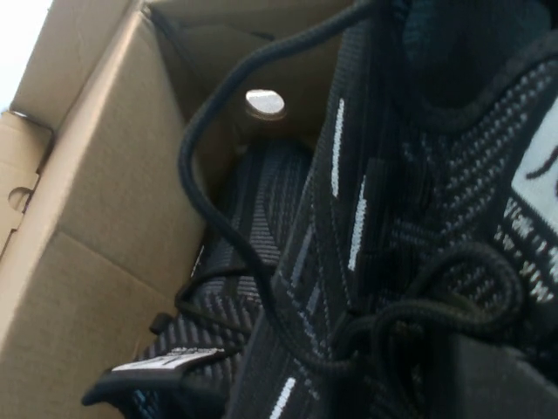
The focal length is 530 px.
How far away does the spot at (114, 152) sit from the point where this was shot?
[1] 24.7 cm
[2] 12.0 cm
1
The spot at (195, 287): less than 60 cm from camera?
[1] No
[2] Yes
2
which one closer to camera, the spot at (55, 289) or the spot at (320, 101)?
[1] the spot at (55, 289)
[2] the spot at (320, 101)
1
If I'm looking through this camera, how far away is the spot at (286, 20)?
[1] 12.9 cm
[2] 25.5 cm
2
